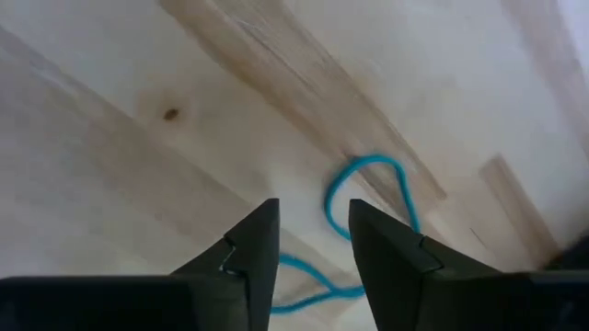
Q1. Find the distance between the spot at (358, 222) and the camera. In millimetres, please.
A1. The camera is 97 mm from the spot at (358, 222).

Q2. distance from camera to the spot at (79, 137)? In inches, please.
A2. Close to 3.7 in.

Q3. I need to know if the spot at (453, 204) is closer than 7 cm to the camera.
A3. no

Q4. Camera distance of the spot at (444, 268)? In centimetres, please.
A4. It's 6.2 cm away.

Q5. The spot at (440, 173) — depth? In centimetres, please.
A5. Around 12.9 cm.

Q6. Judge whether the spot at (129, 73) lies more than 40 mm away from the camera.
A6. yes

